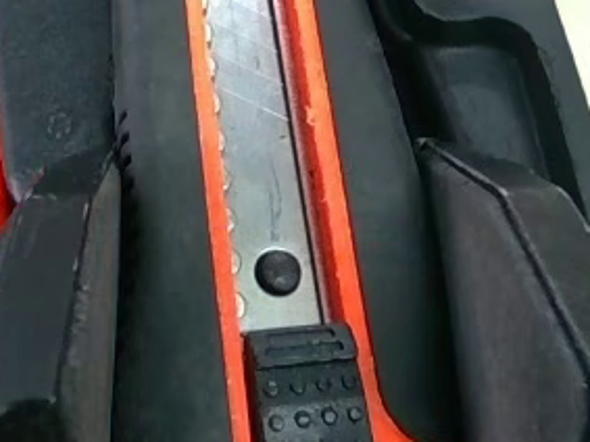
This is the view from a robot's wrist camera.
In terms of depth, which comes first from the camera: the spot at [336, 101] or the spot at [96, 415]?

the spot at [96, 415]

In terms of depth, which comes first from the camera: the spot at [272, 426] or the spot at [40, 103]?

the spot at [272, 426]

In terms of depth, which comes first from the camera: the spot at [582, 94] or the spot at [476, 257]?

the spot at [476, 257]

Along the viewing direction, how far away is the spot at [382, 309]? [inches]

3.5 inches

